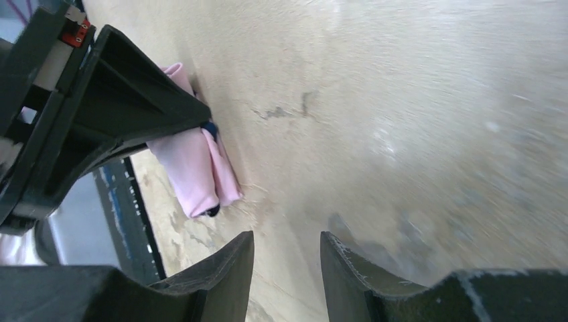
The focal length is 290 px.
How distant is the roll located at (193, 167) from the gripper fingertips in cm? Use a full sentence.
The roll located at (193, 167) is located 8.2 centimeters from the end effector's fingertips.
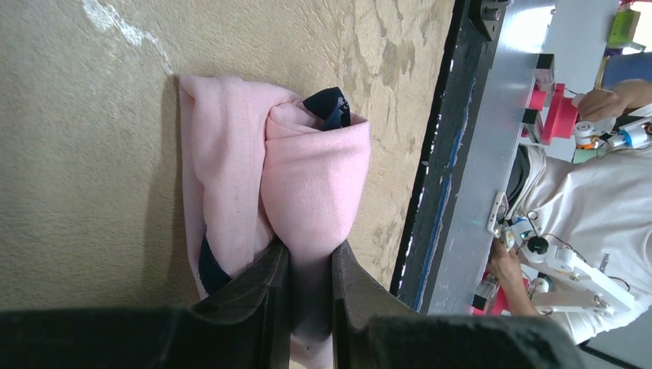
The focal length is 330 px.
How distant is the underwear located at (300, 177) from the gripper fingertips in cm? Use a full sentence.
The underwear located at (300, 177) is located 4.4 centimeters from the end effector's fingertips.
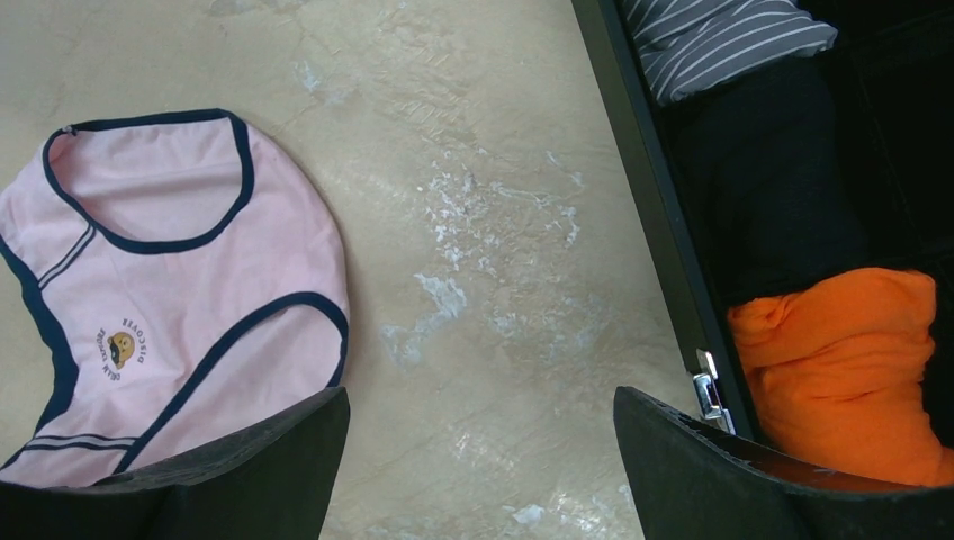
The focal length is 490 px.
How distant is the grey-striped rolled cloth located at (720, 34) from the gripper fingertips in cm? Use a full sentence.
The grey-striped rolled cloth located at (720, 34) is located 17.0 centimeters from the end effector's fingertips.
